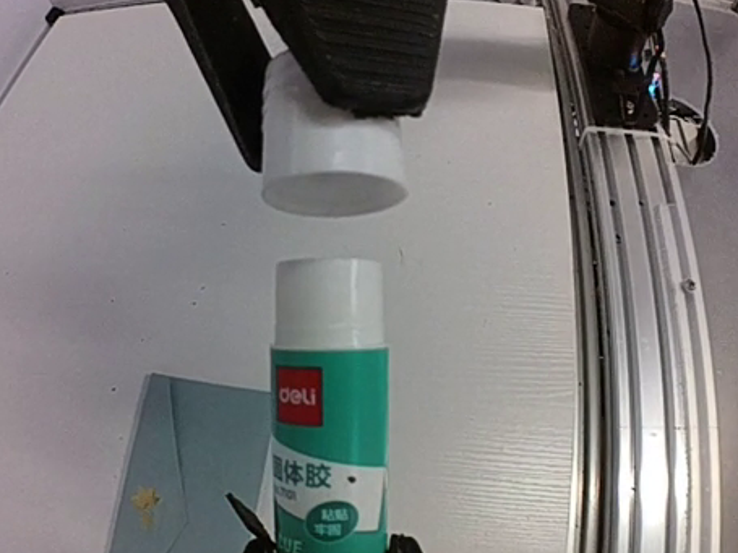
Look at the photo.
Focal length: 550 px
Camera distance of pixel 107,342? Tell me briefly.
The range from the camera to pixel 107,342 is 44.1 centimetres.

Next: pixel 146,201 or pixel 13,391, which is closer to the camera? Tell me briefly.
In the comparison between pixel 146,201 and pixel 13,391, the closer to the camera is pixel 13,391.

Estimate the camera's range to pixel 127,132. Tell me briefly.
The distance between the lens and pixel 127,132 is 55.8 centimetres.

